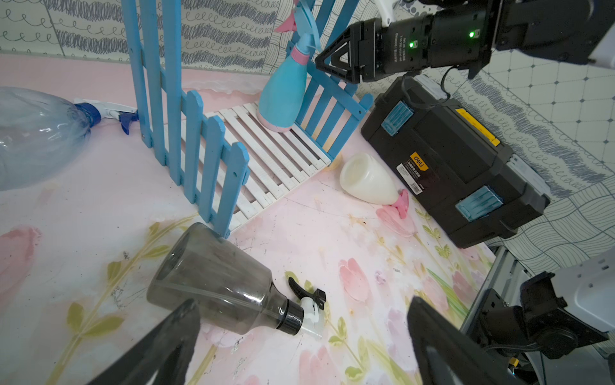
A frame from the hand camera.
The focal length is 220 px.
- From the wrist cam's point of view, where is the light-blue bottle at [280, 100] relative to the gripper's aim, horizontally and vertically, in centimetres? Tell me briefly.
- 4.2 cm left and 4.0 cm up, then it's aligned.
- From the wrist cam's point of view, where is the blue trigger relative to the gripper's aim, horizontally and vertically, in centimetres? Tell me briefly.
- 27.3 cm left and 2.8 cm up, then it's aligned.
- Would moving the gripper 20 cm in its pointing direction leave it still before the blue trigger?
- yes
